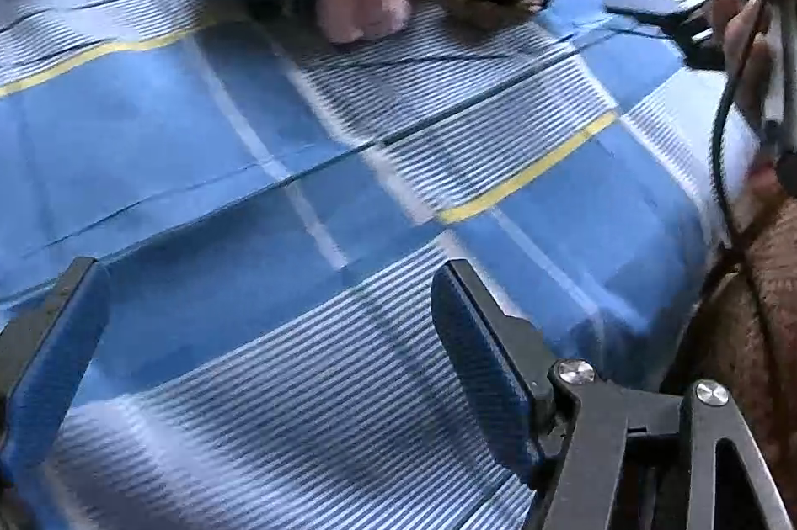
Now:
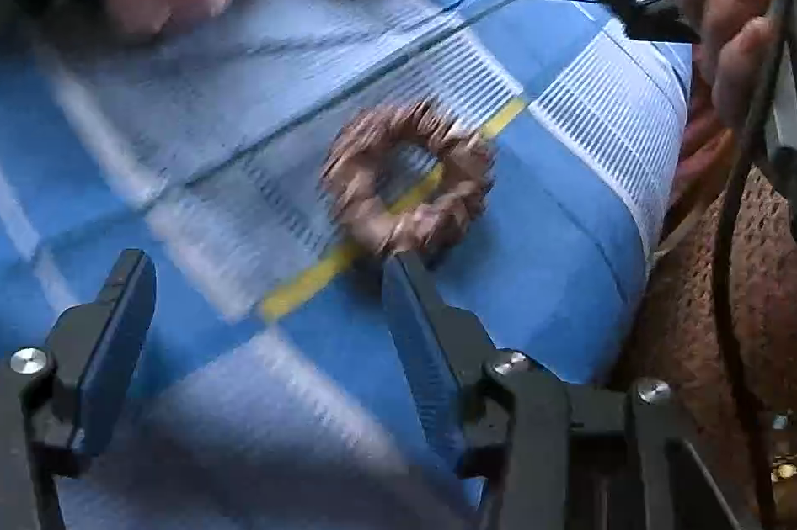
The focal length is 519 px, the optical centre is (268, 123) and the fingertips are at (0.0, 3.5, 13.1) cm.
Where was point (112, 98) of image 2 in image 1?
[326, 82]
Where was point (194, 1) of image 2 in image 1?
[383, 22]
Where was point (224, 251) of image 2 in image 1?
[413, 183]
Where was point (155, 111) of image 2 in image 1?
[358, 93]
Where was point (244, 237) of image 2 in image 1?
[426, 176]
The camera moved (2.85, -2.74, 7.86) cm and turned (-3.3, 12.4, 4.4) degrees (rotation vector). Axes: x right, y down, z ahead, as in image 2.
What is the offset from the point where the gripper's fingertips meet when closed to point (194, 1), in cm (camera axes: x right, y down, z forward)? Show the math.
Same point in image 1: (383, 22)
Lens distortion: too large to triangulate
Estimated depth ≈ 19.8 cm
Right of the camera ≈ -2.9 cm
Down from the camera ≈ -4.8 cm
Offset = (right, down, depth) - fingertips = (-2.9, -4.8, 19.8) - (0.0, 3.5, 13.1) = (-2.9, -8.3, 6.7) cm
Between the fingers? no
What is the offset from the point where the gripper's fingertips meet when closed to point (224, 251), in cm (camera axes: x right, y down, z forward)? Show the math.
Same point in image 1: (413, 183)
Lens distortion: small
With the camera's turn undone = (413, 183) rotated by (3.3, -12.4, -4.4) degrees = (300, 145)
Disparity in y = 145 - 251 = -106 px
Pixels from centre = 145 - 123 = 22 px
Depth = (focal length · move down - pixels from centre · move ahead) / disparity = (519 · (-2.74) - 22 · 7.86) / (-106) = (-1422.06 - 172.92) / (-106) = -1594.98 / (-106) = 15.0 cm
Right of the camera = (x - centre x) · depth / focal length = (224 - 268) · 15.0 / 519 = -1.3 cm
Down from the camera = (y - centre y) · depth / focal length = (251 - 123) · 15.0 / 519 = 3.7 cm
Offset = (right, down, depth) - fingertips = (-1.3, 3.7, 15.0) - (0.0, 3.5, 13.1) = (-1.3, 0.2, 1.9) cm
Between the fingers? no
